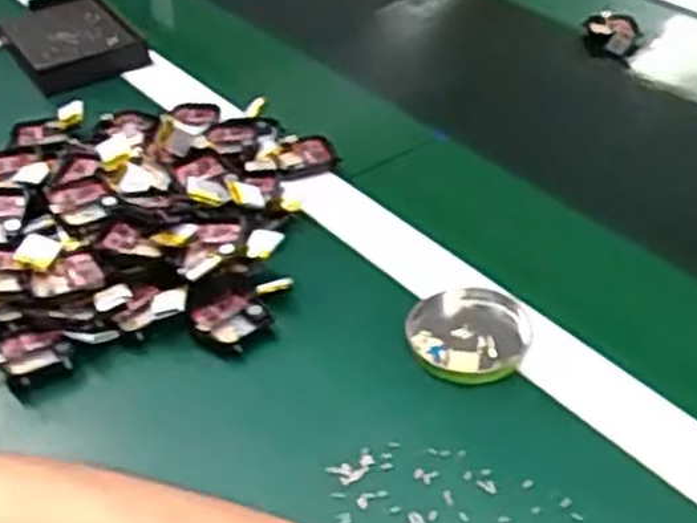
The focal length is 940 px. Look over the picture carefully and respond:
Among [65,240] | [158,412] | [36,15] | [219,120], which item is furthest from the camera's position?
[36,15]

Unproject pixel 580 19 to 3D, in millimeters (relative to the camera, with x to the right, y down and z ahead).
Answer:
(199, -207, 793)

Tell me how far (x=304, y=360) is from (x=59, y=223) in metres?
0.172

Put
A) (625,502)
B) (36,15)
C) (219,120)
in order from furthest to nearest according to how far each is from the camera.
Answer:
(36,15)
(219,120)
(625,502)

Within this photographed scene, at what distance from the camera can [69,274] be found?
0.521 m

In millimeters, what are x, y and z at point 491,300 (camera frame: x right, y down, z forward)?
(80, 22, 515)

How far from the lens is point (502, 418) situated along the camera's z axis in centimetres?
45.7

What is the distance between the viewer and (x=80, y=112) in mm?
673

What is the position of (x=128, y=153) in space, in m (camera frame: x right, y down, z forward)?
(-0.136, -0.067, 0.592)

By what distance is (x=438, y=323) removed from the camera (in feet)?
1.665

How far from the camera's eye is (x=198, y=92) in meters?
0.719

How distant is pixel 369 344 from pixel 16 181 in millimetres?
252

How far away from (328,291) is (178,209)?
99 mm

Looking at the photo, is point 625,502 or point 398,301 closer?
point 625,502

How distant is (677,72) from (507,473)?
0.479 metres

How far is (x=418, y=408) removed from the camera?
463mm

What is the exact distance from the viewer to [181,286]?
52.2cm

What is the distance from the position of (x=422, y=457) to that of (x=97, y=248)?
0.224m

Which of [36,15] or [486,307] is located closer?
[486,307]

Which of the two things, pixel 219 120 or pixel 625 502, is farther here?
pixel 219 120

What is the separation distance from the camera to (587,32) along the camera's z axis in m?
0.767

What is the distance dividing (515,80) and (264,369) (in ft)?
1.421

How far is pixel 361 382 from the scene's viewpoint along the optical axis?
0.478 meters
